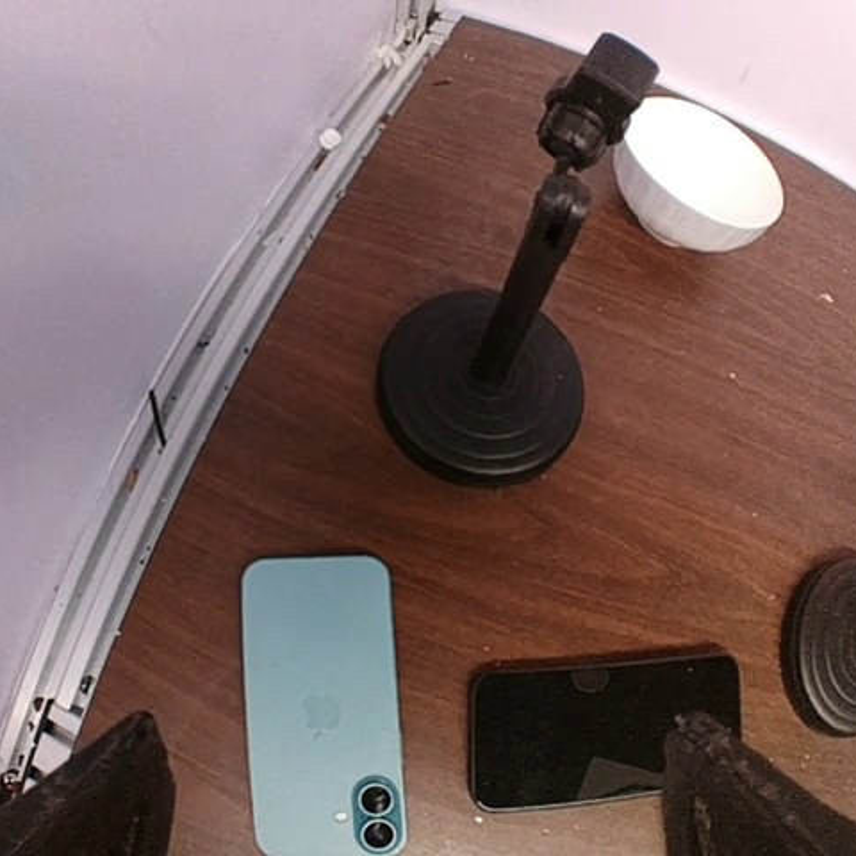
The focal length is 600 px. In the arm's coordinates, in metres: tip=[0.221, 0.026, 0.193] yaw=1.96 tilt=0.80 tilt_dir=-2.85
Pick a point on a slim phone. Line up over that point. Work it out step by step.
Slim phone: at (318, 633)
Going straight down, the gripper lands at: (382, 702)
Error right in the image: about -0.031 m
Error up in the image: about 0.031 m
Image right, in the arm's axes = (cos(yaw), sin(yaw)) = (cos(1.96), sin(1.96)) = (-0.379, 0.925)
Image up, in the arm's axes = (-sin(yaw), cos(yaw)) = (-0.925, -0.379)
Move = error right * image right + error up * image up = -0.031 * (-0.379, 0.925) + 0.031 * (-0.925, -0.379) = (-0.017, -0.040) m
New position = tip + move = (0.221, 0.026) + (-0.017, -0.040) = (0.204, -0.014) m
Distance to move = sqrt((-0.017)^2 + (-0.040)^2) = 0.043 m
Lined up already (within 0.02 m)? 0.043 >= 0.02, so no
